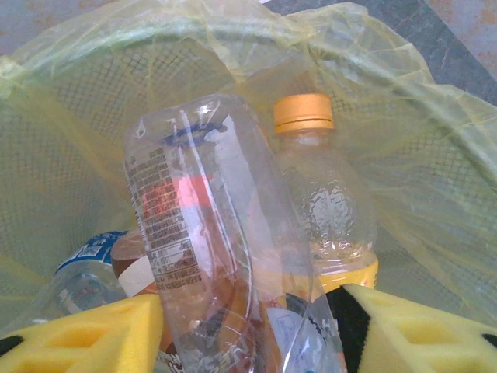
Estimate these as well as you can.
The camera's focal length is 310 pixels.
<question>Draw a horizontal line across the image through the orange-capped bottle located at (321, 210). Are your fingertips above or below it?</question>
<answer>below</answer>
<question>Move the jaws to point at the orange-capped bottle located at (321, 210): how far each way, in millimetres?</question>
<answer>right: 33 millimeters, then up: 2 millimeters</answer>
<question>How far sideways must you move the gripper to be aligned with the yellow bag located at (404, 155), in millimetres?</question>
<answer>right: 77 millimeters</answer>
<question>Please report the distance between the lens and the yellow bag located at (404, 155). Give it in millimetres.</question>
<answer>152 millimeters</answer>
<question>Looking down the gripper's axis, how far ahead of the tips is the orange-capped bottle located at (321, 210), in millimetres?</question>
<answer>52 millimeters</answer>
